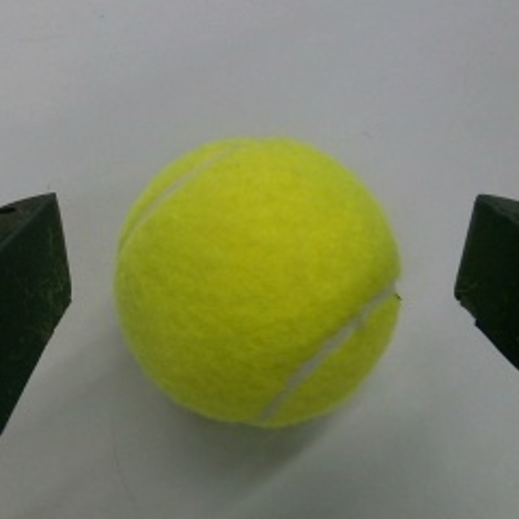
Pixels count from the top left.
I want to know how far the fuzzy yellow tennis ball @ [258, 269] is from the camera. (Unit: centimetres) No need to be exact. 8 centimetres
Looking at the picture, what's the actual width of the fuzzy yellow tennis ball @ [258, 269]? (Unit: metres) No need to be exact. 0.06 metres
